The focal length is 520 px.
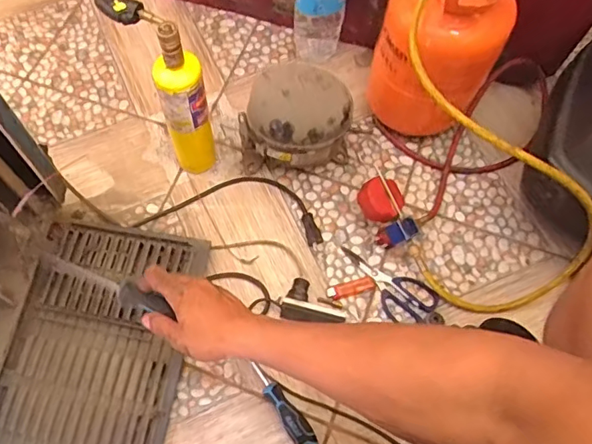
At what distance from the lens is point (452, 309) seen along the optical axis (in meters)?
0.86

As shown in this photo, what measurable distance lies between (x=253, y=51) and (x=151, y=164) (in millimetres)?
334

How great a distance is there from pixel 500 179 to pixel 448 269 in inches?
7.91

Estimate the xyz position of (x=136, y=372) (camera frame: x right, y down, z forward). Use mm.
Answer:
(-248, 233, 773)

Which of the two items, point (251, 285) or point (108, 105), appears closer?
point (251, 285)

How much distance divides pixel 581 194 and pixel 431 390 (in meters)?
0.44

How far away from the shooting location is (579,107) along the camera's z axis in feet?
2.60

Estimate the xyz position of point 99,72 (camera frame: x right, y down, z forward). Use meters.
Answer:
(-0.410, -0.311, 1.033)

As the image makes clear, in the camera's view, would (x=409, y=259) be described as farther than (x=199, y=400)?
Yes

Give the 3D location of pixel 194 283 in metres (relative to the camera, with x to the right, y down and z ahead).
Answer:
(-0.110, 0.066, 0.545)

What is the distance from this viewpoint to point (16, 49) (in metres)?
1.05

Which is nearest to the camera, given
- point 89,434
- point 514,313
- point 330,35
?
point 89,434

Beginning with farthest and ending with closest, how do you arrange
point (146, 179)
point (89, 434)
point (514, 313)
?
point (146, 179) > point (514, 313) > point (89, 434)

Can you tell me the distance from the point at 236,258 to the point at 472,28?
0.51 m

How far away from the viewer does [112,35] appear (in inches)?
42.19

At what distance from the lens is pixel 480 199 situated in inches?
37.75

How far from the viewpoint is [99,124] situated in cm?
98.1

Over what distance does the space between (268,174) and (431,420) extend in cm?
61.5

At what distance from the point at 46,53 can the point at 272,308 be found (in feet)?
2.41

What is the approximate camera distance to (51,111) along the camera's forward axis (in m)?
0.99

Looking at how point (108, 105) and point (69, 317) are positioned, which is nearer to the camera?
point (69, 317)

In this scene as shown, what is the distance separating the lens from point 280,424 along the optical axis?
0.78 meters

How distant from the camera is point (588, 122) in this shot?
78.8cm
